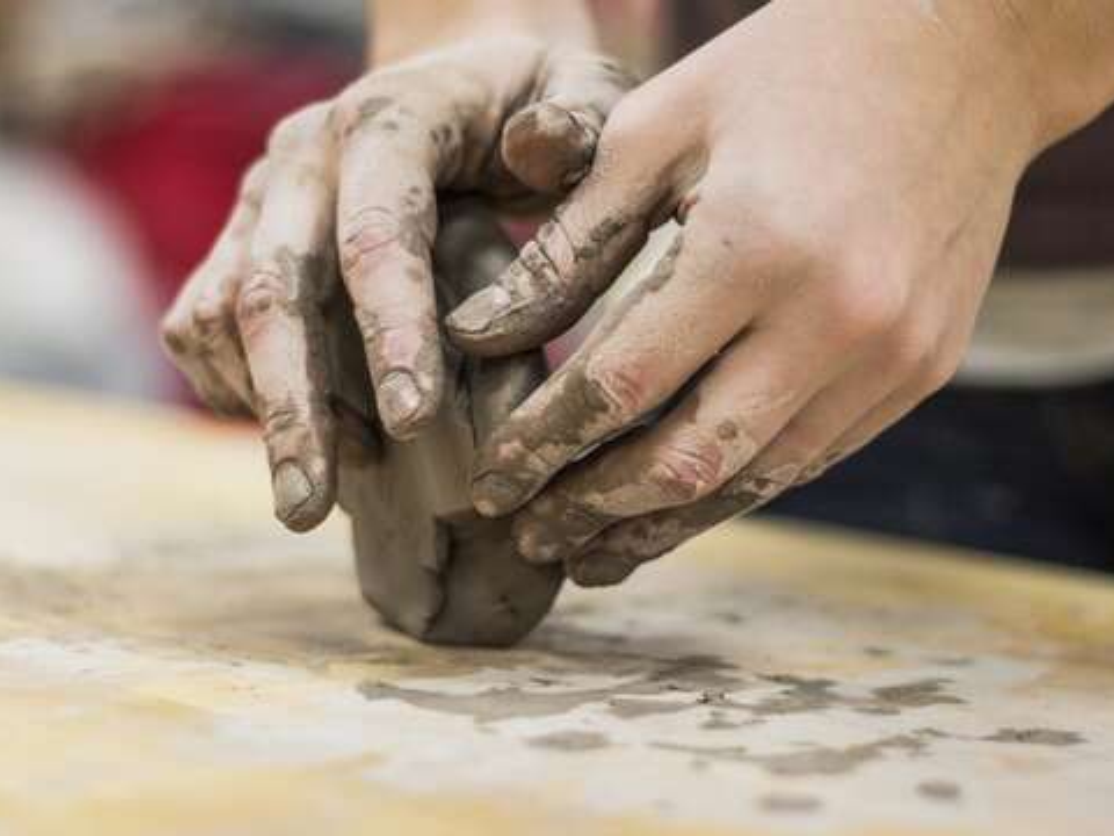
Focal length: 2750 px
object length the small clay fragment seen at <435, 470>: 10.0 cm.
the small clay fragment seen at <435, 470> depth estimate: 62.9 cm.
